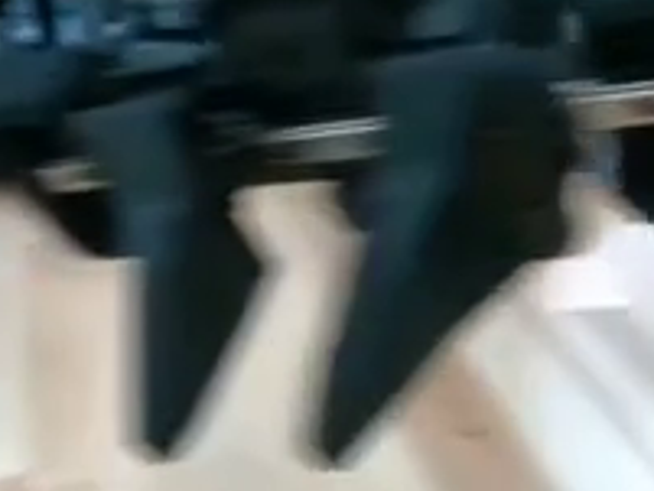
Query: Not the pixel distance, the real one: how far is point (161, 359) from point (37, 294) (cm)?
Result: About 28.7 cm.
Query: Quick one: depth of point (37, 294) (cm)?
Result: Maybe 48.4 cm.
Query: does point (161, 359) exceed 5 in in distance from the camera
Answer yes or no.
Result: Yes
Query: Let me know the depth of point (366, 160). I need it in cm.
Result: 24.3 cm.
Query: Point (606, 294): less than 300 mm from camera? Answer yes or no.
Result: No
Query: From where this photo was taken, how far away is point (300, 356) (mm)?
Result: It's about 432 mm away.
